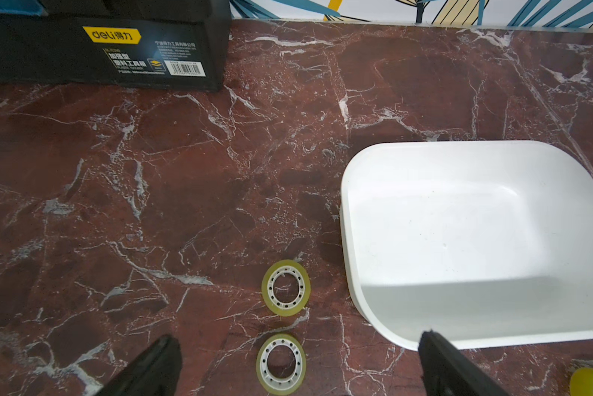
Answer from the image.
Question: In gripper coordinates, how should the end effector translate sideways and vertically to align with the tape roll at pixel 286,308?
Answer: left: 1.2 cm, down: 9.9 cm

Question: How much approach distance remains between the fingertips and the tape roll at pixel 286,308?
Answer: 10.1 cm

